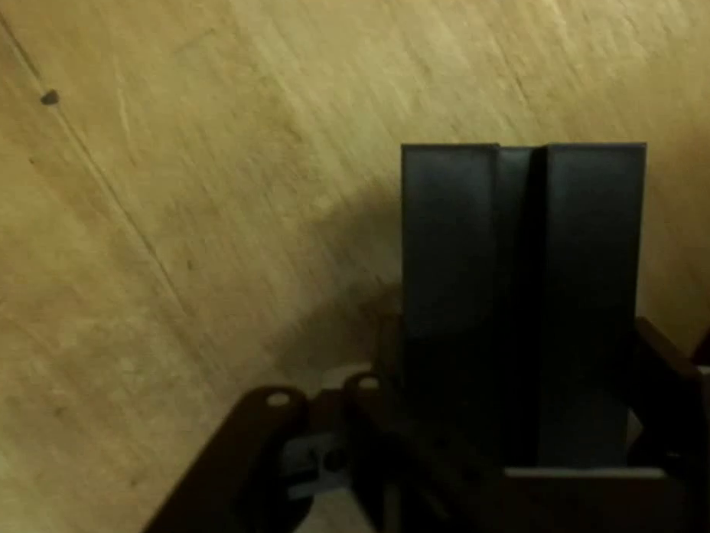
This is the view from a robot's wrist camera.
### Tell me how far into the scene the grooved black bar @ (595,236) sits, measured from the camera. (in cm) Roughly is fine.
14 centimeters

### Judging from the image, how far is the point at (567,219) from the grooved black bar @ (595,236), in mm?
9 millimeters

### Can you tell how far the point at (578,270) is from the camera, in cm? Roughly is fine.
15 centimeters

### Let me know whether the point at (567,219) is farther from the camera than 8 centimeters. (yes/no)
yes

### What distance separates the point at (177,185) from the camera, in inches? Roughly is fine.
9 inches

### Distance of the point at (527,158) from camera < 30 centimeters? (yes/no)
yes

